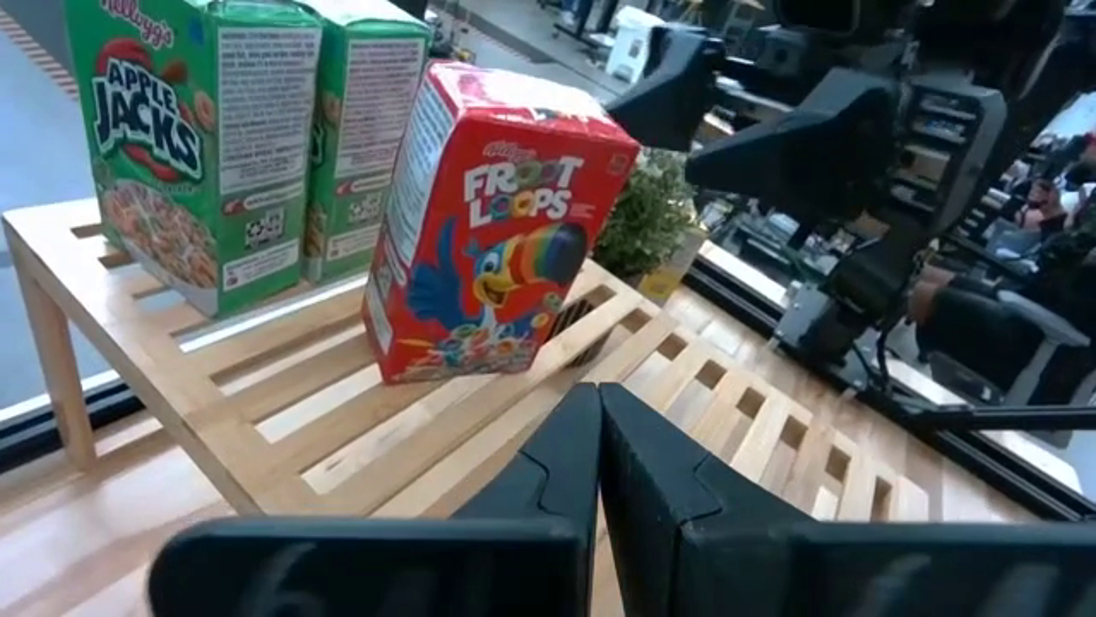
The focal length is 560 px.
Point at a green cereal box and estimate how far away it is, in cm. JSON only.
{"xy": [196, 67], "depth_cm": 16.8}
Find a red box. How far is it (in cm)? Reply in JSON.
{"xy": [516, 161], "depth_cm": 18.0}
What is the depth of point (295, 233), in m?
0.230
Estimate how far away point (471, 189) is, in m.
0.181
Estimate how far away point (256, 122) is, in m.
0.185
